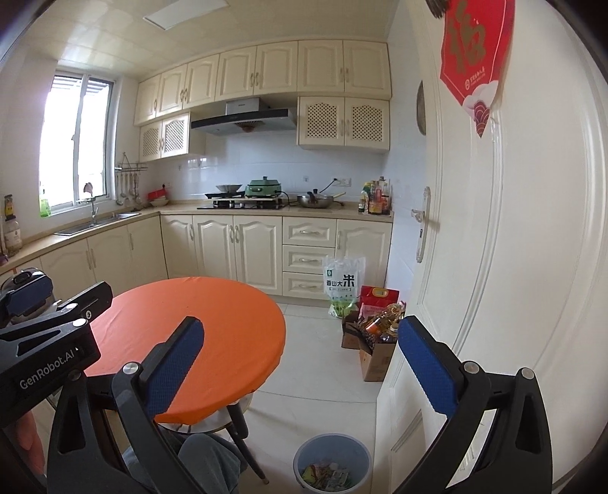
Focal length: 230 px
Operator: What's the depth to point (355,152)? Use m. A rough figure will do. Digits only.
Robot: 2.0
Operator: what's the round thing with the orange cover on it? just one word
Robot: table
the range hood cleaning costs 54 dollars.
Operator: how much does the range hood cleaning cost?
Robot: it costs 54 dollars.
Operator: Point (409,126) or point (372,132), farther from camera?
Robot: point (372,132)
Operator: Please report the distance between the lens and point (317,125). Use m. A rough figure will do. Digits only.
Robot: 1.7
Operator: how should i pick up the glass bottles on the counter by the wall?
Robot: grip each one firmly around the body and lift it straight up so it doesn't knock over the others.
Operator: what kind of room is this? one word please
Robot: kitchen
